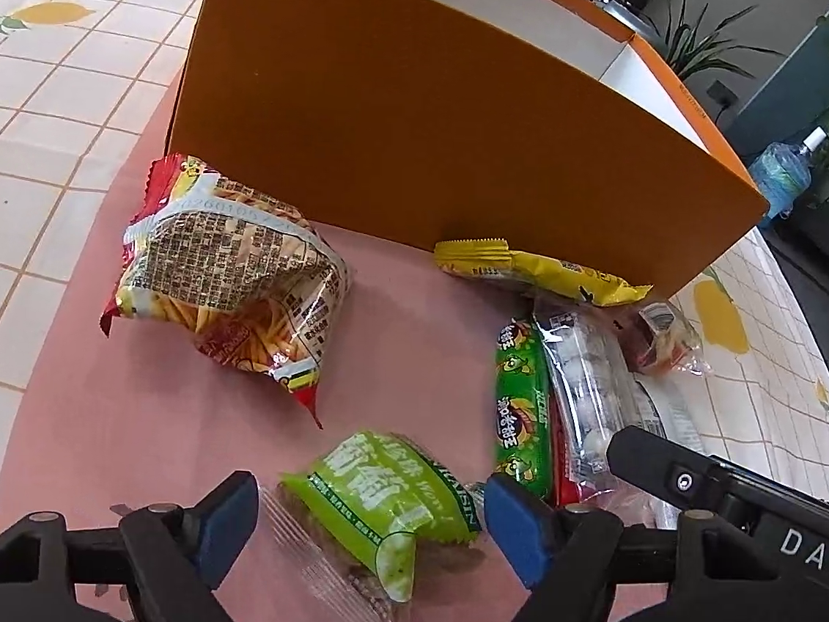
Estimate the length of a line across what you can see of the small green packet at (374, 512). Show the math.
Physical size ≈ 3.6 cm
Edges: (341, 545), (431, 457)
Size in the image = √((431 - 341)² + (545 - 457)²) = 126 px
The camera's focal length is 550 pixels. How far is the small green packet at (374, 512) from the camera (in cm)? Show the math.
Depth = focal length × physical size / size in the image = 550 × 3.6 / 126 = 15.7 cm
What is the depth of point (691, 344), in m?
0.284
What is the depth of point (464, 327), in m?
0.248
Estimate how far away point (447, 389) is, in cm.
22.7
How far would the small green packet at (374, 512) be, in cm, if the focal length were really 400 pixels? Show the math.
Depth = focal length × physical size / size in the image = 400 × 3.6 / 126 = 11.4 cm
